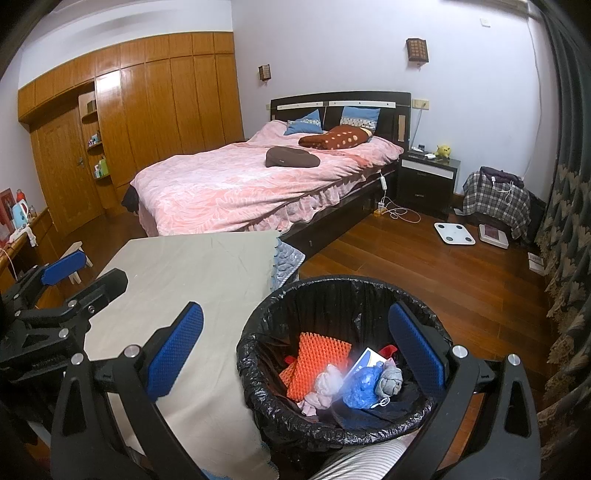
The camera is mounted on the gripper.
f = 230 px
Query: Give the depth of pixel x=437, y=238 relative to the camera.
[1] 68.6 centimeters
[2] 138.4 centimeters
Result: 2
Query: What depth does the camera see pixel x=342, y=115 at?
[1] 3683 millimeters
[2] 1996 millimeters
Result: 2
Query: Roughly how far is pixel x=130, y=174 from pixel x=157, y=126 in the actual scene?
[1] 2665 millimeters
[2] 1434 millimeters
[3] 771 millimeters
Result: 3
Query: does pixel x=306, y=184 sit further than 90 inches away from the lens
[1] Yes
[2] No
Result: 2
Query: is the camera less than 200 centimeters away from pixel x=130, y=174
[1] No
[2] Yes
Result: 1
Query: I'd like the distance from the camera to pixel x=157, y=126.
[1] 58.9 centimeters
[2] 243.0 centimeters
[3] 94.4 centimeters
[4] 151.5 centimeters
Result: 2
